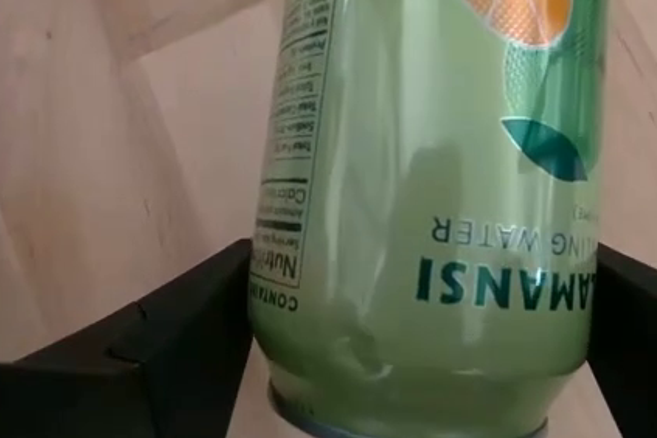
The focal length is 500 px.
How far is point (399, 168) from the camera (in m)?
0.078
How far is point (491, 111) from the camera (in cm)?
7.9
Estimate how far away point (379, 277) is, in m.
0.076
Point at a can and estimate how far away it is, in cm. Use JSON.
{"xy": [427, 229], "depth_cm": 7.6}
